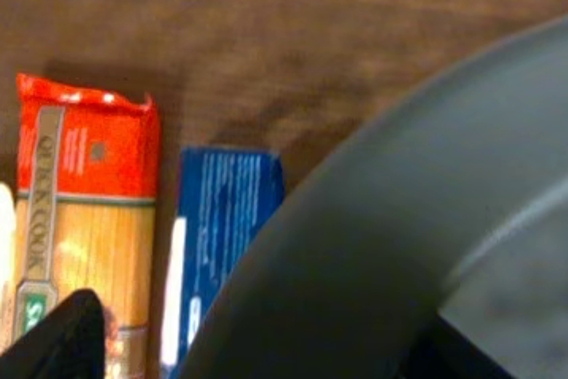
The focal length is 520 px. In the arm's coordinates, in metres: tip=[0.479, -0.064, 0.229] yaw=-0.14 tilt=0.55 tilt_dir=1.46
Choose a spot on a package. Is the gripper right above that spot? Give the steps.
Package: pixel (89, 132)
Spot straight below the gripper: (262, 224)
Gap right in the image ≈ -0.105 m
Gap up in the image ≈ 0.056 m
Image right, in the arm's axes = (cos(yaw), sin(yaw)) = (cos(-0.14), sin(-0.14)) = (0.990, -0.140)
Image up, in the arm's axes = (-sin(yaw), cos(yaw)) = (0.140, 0.990)
Move = gap right · image right + gap up · image up = -0.105 · (0.990, -0.140) + 0.056 · (0.140, 0.990) = (-0.096, 0.070) m
New position = tip + move = (0.479, -0.064) + (-0.096, 0.070) = (0.383, 0.006) m
Length of the move = √((-0.096)² + 0.070²) = 0.119 m
Lined up (within 0.02 m)? 0.119 ≥ 0.02, so no
